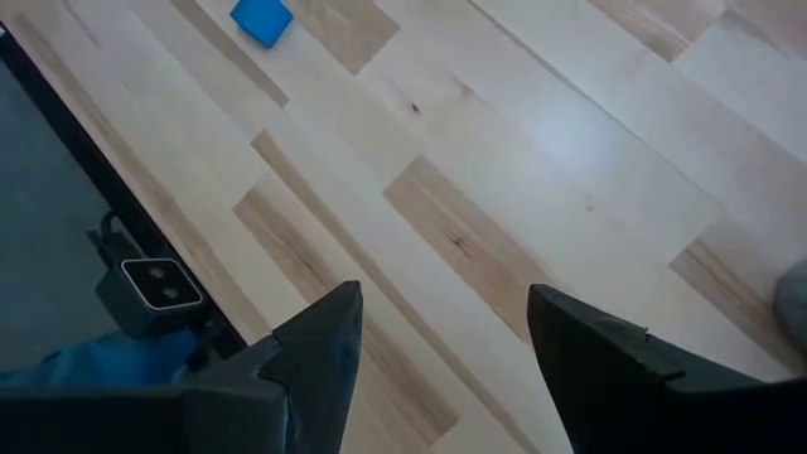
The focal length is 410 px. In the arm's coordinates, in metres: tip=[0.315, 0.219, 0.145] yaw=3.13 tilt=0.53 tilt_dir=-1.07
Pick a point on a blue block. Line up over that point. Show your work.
Blue block: pixel (262, 19)
Where the gripper would land: (494, 282)
Gap right in the image: about -0.155 m
Gap up in the image: about 0.184 m
Image right, in the arm's axes = (cos(yaw), sin(yaw)) = (cos(3.13), sin(3.13)) = (-1.000, 0.012)
Image up, in the arm's axes = (-sin(yaw), cos(yaw)) = (-0.012, -1.000)
Move = gap right * image right + gap up * image up = -0.155 * (-1.000, 0.012) + 0.184 * (-0.012, -1.000) = (0.153, -0.186) m
Target = tip + move = (0.315, 0.219) + (0.153, -0.186) = (0.468, 0.033) m
Length of the move = sqrt(0.153^2 + (-0.186)^2) = 0.241 m
Already lined up (within 0.02 m)? 0.241 >= 0.02, so no
